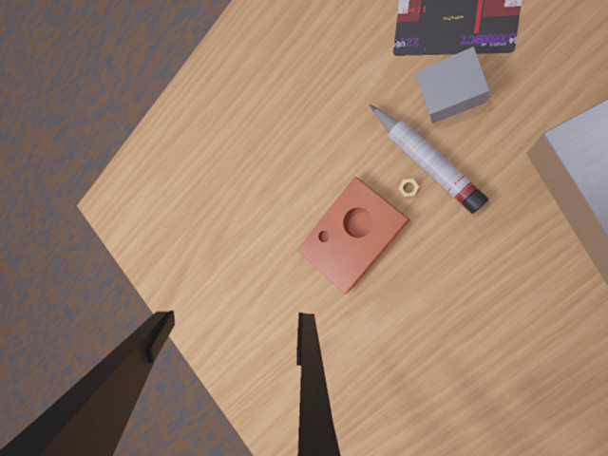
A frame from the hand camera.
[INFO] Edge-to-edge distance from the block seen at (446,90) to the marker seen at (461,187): 0.013 metres
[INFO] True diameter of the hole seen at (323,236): 0.009 metres
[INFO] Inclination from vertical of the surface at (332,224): 90°
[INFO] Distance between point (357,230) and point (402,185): 0.050 metres
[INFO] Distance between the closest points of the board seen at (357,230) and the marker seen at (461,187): 0.033 metres
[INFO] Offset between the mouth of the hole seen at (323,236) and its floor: 0.007 metres
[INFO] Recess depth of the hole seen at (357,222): 0.013 metres
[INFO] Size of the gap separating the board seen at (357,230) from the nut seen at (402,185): 0.011 metres
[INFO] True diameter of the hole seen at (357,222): 0.024 metres
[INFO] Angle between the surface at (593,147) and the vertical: 90°
